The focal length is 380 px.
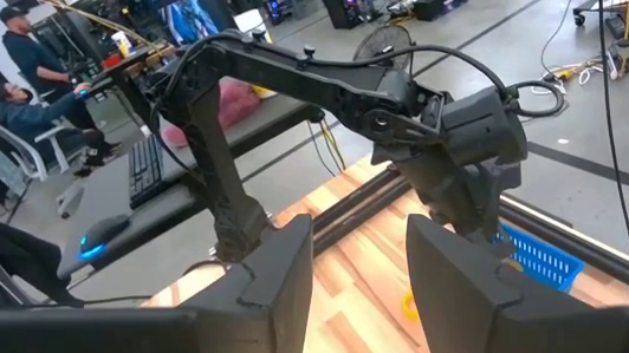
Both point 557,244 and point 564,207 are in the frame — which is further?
point 564,207

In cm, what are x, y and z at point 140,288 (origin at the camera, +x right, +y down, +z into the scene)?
(-101.1, 65.2, 226.9)

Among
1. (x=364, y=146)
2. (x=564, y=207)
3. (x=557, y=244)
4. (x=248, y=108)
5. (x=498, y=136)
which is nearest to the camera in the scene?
(x=498, y=136)

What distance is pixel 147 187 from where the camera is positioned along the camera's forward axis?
102.5 cm

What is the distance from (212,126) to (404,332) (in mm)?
383

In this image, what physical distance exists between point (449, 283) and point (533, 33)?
358.5 centimetres

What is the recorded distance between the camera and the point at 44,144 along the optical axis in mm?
3511

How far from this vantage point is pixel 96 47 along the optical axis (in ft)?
11.451

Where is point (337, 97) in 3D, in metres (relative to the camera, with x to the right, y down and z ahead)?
(0.024, -0.082, 0.393)

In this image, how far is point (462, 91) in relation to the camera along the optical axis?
270.6cm

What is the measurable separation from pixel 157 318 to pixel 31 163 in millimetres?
4483

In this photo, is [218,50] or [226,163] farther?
[226,163]

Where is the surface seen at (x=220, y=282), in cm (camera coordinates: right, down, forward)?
(-1.6, 1.8, 6.6)

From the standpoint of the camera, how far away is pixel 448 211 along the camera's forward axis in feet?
1.409

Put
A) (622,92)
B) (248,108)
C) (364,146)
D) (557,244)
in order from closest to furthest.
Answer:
(557,244)
(248,108)
(622,92)
(364,146)

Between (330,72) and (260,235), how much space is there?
352 millimetres

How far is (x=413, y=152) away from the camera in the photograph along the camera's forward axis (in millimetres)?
394

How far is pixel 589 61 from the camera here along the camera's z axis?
2.329 meters

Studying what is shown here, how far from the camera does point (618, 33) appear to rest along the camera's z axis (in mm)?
2308

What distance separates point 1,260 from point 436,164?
1.657 m

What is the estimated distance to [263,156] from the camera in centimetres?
311.2

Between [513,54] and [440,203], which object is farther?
[513,54]

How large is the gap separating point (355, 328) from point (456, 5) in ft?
14.979
